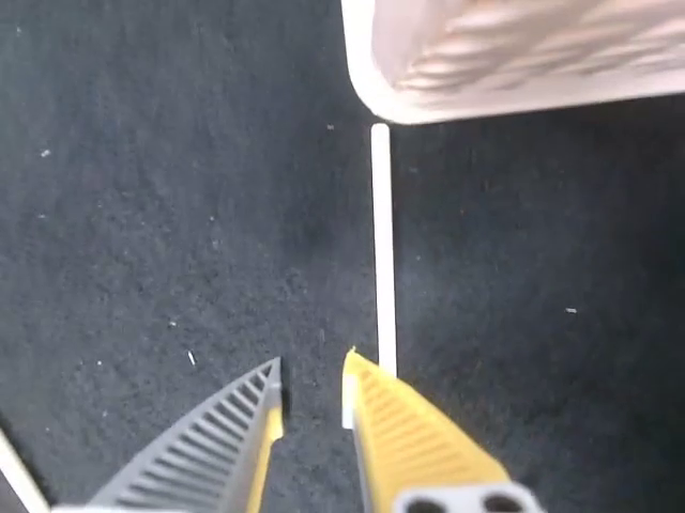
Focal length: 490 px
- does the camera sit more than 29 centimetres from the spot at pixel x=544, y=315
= No.
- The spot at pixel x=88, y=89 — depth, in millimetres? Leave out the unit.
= 114
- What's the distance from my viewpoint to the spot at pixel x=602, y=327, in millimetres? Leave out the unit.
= 145
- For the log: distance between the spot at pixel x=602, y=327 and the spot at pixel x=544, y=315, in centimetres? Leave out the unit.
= 1.8
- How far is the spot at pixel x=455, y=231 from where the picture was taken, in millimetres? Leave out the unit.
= 131
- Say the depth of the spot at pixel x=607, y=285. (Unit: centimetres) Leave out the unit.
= 13.9
